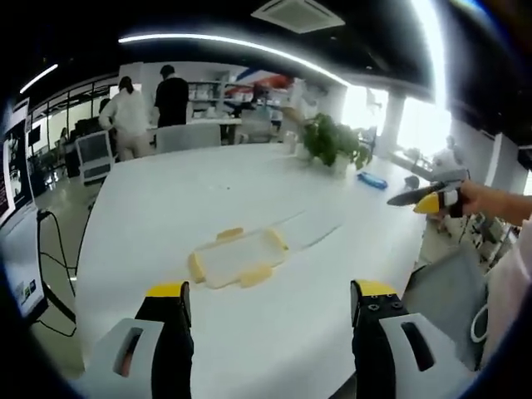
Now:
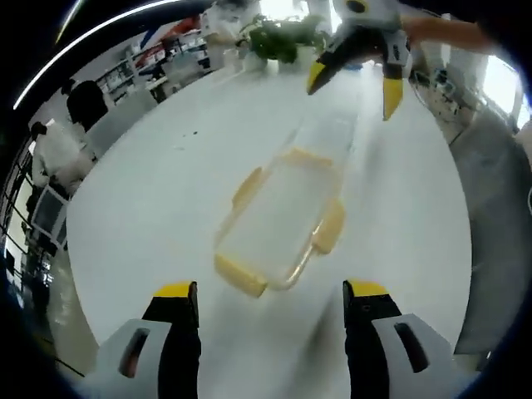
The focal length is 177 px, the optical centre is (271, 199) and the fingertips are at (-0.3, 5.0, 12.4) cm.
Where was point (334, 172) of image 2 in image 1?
[283, 254]
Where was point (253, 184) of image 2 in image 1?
[232, 235]
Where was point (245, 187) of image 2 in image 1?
[227, 233]
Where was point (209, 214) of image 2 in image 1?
[202, 235]
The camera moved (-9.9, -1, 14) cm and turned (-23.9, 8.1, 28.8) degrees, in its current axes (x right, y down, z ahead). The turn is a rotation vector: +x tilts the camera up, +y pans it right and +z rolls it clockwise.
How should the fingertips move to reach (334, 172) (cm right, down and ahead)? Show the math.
Same point in image 1: (283, 254)
Lens distortion: small
With the camera's turn undone = (283, 254) rotated by (23.9, -8.1, -28.8) degrees = (265, 175)
Shift in x = 265 - 334 = -69 px
Pixels from centre = 265 - 271 = -6 px
Depth = (focal length · move right - pixels from centre · move ahead) / shift = (177 · (-9.9) - (-6) · 14) / (-69) = (-1752.3 - (-84)) / (-69) = -1668.3 / (-69) = 24.2 cm
Right of the camera ≈ 9.2 cm
Down from the camera ≈ -3.9 cm
From the fingertips = (right, down, depth) - fingertips = (9.2, -3.9, 24.2) - (-0.3, 5.0, 12.4) = (9.5, -8.9, 11.8) cm
Would closing now pinch that exact spot? no
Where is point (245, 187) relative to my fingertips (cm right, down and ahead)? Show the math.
Same point in image 1: (227, 233)
Lens distortion: small
With the camera's turn undone = (227, 233) rotated by (23.9, -8.1, -28.8) degrees = (205, 185)
Shift in x = 205 - 245 = -40 px
Pixels from centre = 205 - 271 = -66 px
Depth = (focal length · move right - pixels from centre · move ahead) / shift = (177 · (-9.9) - (-66) · 14) / (-40) = (-1752.3 - (-924)) / (-40) = -828.3 / (-40) = 20.7 cm
Right of the camera = (x - centre x) · depth / focal length = (245 - 271) · 20.7 / 177 = -3.0 cm
Down from the camera = (y - centre y) · depth / focal length = (187 - 199) · 20.7 / 177 = -1.4 cm
From the fingertips = (right, down, depth) - fingertips = (-3.0, -1.4, 20.7) - (-0.3, 5.0, 12.4) = (-2.7, -6.4, 8.3) cm
Would closing now pinch that exact spot? no
